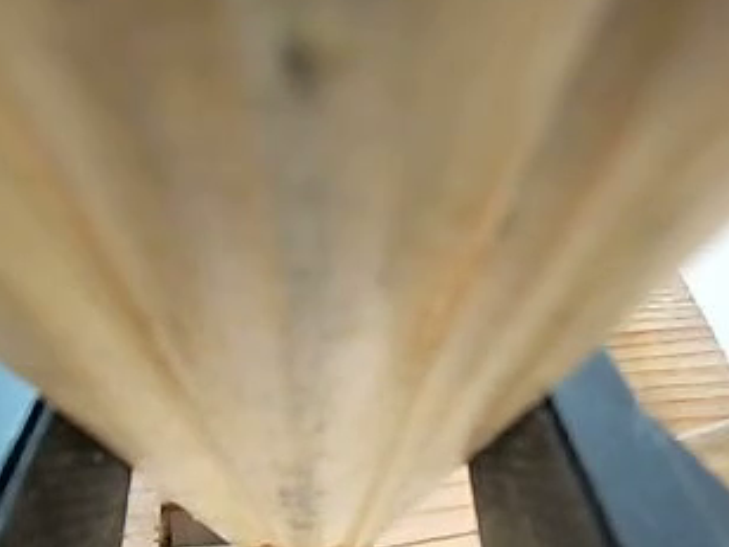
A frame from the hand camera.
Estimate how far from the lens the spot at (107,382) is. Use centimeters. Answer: about 6 centimetres
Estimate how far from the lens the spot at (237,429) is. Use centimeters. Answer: about 7 centimetres
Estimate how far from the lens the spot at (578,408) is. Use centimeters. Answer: about 7 centimetres
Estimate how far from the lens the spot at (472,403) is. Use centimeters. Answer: about 7 centimetres
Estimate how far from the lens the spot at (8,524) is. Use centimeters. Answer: about 6 centimetres
